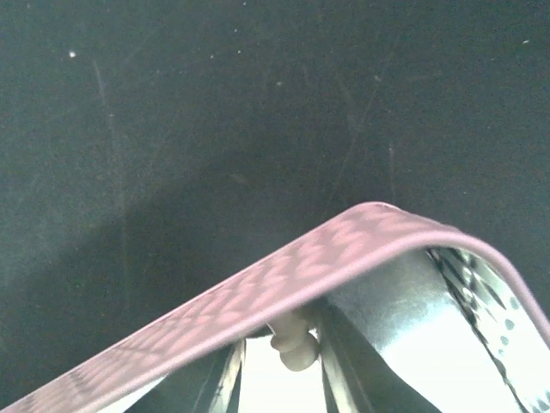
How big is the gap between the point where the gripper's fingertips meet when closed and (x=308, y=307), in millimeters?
9

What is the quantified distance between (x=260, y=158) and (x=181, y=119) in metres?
0.027

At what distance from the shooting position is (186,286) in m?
0.106

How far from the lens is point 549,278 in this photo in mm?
96

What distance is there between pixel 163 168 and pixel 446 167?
84mm

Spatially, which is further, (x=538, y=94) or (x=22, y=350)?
(x=22, y=350)

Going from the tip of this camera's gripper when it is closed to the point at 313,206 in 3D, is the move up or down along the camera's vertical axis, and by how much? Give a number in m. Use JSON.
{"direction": "up", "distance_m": 0.034}

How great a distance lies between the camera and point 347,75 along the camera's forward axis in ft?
0.316

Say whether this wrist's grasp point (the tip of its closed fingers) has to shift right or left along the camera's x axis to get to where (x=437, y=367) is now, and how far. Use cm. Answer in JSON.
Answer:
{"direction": "right", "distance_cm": 4.6}

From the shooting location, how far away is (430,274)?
0.316 feet

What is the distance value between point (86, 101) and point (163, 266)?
0.057 m

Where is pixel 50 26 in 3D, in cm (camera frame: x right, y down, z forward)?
(-6.9, -5.6, 10.3)

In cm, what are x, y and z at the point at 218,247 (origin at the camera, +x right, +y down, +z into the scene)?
(-1.6, 1.2, 10.4)

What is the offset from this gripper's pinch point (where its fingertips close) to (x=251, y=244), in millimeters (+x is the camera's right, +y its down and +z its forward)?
(-9, -22, 7)

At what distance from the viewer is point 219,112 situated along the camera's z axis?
101 mm

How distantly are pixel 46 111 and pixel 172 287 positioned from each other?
0.069m

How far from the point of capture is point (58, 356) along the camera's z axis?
11.2 centimetres

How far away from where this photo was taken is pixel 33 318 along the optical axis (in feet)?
0.368

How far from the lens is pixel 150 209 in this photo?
10.5 centimetres

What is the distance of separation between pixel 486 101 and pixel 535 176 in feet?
0.083

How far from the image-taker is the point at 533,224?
0.311ft

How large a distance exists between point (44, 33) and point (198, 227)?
7.8cm

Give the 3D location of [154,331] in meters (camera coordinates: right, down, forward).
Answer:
(-0.033, 0.035, 0.095)
